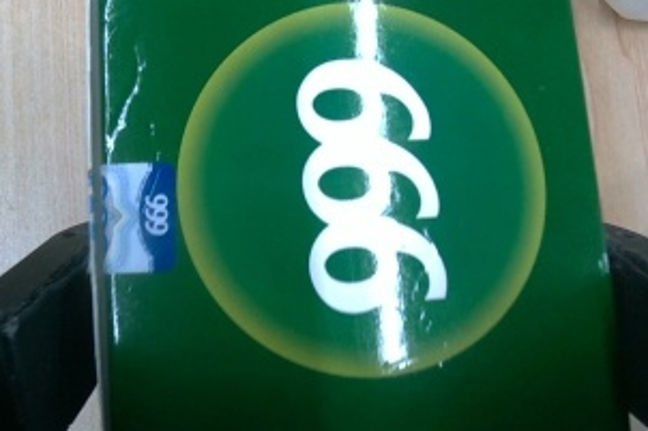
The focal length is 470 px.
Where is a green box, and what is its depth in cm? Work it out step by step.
Position in the image: (357, 320)
Edge pixels: (95, 209), (597, 209)
Span in the image = 597 − 95 = 502 px
Actual span ≈ 7.4 cm
Distance = focal length × actual span ÷ span in the image = 470 × 7.4 ÷ 502 = 6.9 cm
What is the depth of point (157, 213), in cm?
6.4
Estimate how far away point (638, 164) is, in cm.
15.6
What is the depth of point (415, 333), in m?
0.07
